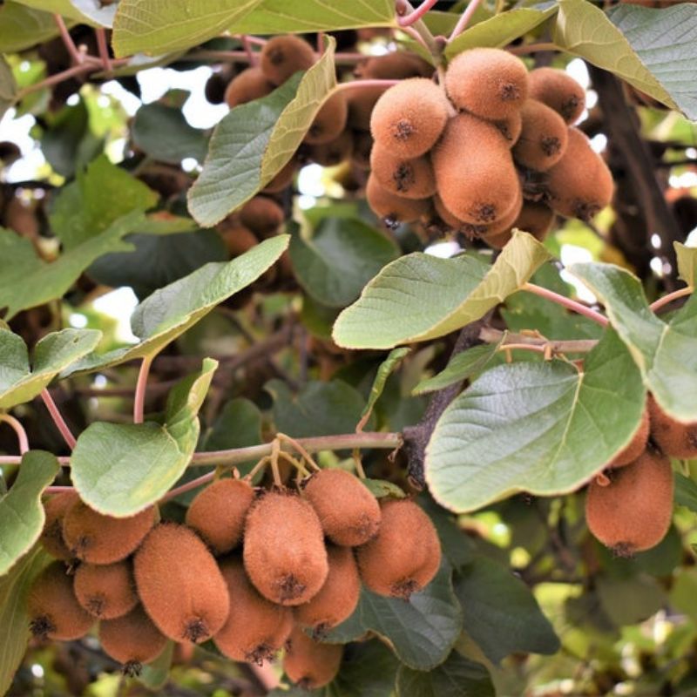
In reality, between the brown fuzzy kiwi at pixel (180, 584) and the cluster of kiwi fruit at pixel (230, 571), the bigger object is the cluster of kiwi fruit.
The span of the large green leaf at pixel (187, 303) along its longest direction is 6 inches.
